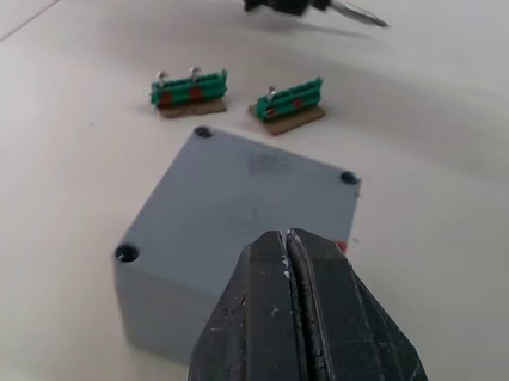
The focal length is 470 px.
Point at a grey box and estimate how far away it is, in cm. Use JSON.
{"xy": [230, 190], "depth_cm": 18.1}
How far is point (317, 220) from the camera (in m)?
0.176
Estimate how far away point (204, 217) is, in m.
0.170
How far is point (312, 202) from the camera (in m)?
0.182
